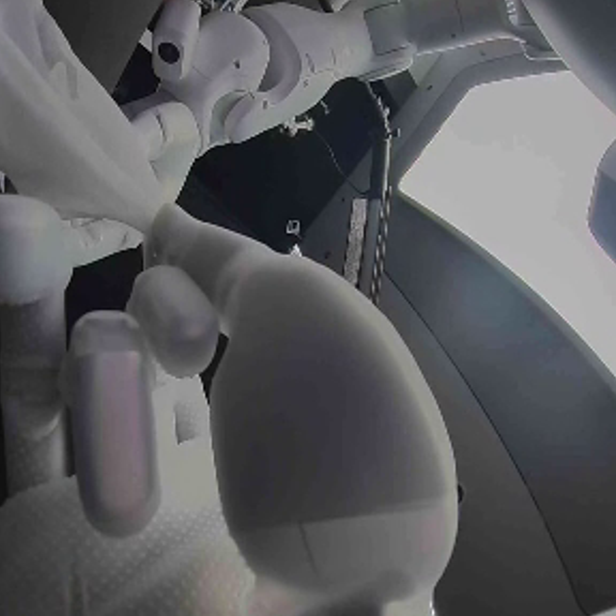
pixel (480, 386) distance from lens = 4 feet.
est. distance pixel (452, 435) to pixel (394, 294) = 3 feet.
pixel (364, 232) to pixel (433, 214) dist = 4 feet.
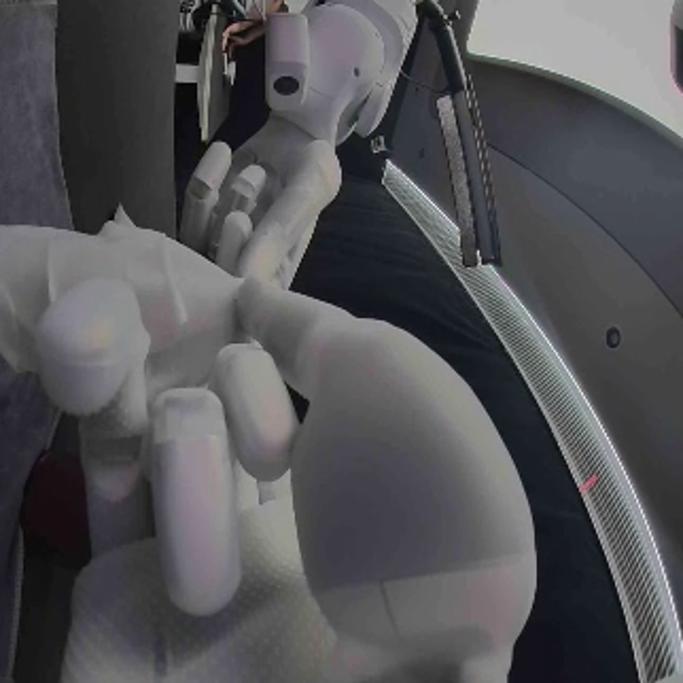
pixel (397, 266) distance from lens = 6 feet.
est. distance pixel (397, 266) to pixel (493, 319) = 2 feet.
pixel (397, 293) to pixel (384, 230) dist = 2 feet.
